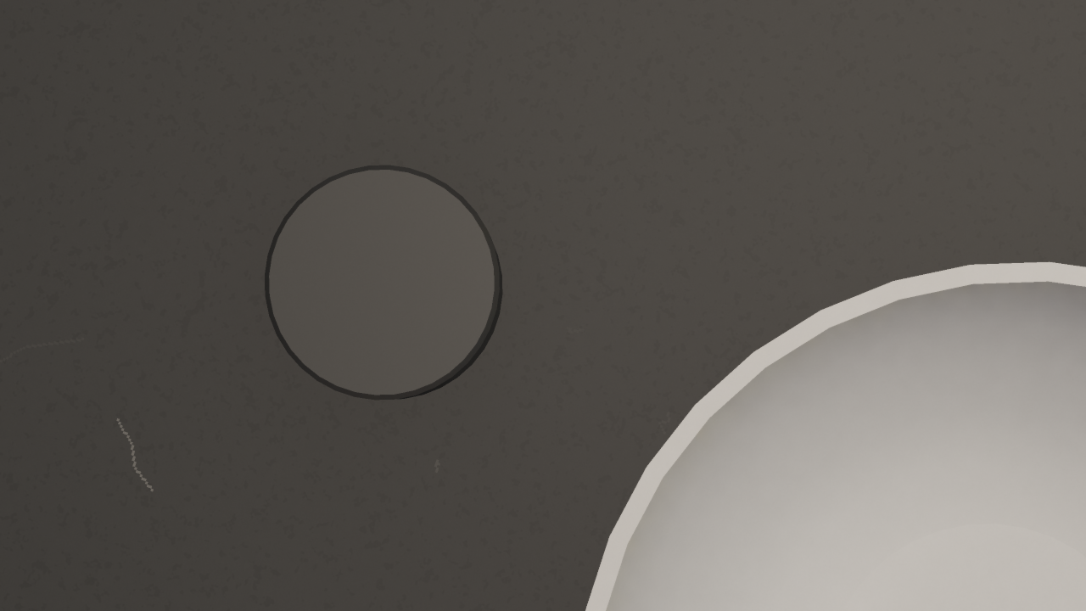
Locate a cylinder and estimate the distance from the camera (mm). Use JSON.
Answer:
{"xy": [383, 283], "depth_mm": 480}

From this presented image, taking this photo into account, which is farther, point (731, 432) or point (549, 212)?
point (549, 212)

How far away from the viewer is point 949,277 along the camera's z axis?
1.512ft

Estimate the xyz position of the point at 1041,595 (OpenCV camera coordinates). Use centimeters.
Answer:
(8.4, 4.9, 50.2)

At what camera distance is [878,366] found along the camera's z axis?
483 millimetres

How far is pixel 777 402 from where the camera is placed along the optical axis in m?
0.479

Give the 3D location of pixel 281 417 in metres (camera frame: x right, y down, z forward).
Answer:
(-0.044, 0.019, 0.507)

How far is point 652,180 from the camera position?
1.666ft

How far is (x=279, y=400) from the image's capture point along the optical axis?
0.507m

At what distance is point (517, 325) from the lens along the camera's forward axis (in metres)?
0.507

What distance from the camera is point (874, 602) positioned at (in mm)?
502

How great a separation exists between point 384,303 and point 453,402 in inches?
1.31

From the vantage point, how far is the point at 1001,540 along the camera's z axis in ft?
1.646

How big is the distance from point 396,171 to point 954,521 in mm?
111

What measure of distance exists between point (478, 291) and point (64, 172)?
0.079 meters

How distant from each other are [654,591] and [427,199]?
0.238 ft
